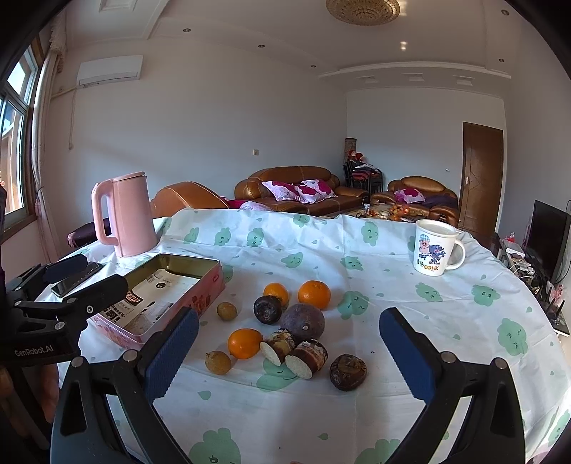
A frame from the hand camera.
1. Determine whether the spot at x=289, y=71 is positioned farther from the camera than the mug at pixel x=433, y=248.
Yes.
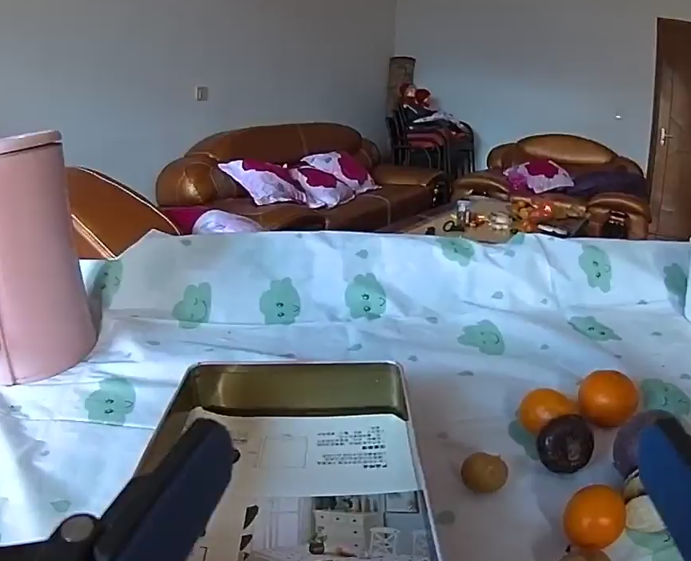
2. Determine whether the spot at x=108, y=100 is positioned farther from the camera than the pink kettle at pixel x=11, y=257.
Yes.
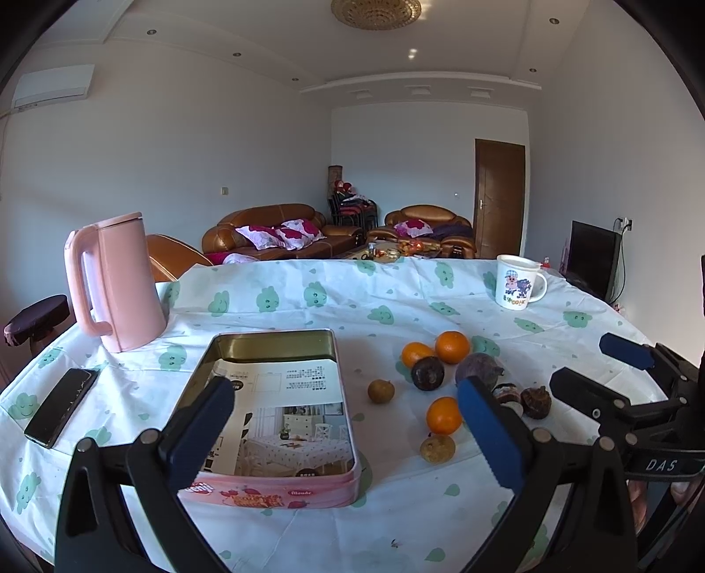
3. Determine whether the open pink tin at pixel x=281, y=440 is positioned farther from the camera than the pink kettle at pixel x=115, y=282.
No.
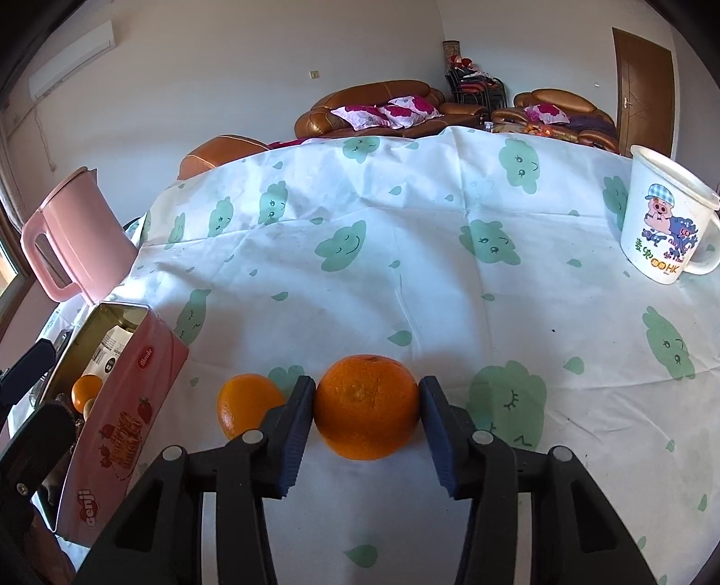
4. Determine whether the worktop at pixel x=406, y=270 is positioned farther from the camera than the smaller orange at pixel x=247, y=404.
Yes.
